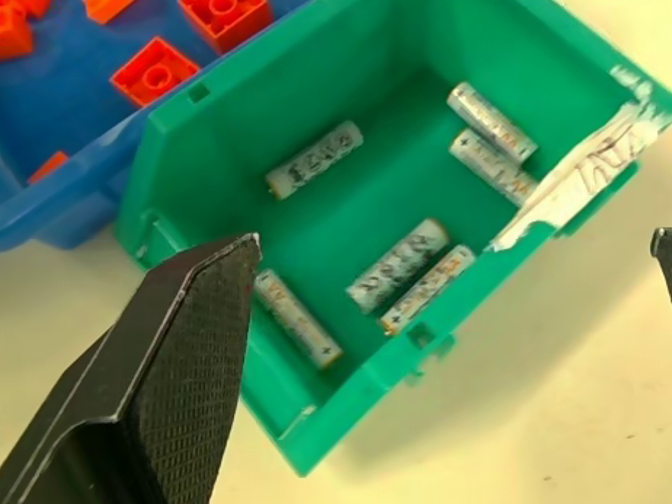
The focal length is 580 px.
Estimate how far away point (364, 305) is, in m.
0.243
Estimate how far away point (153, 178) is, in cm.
20.4
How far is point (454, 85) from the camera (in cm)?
28.1
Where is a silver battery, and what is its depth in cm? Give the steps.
Pixel: (467, 102)
Edges: (453, 90), (528, 156)
Size in pixels = √((528 - 453)² + (156 - 90)²) = 100 px
True size ≈ 4.7 cm
Distance from the camera = focal length × true size / size in pixels = 580 × 4.7 / 100 = 27.3 cm
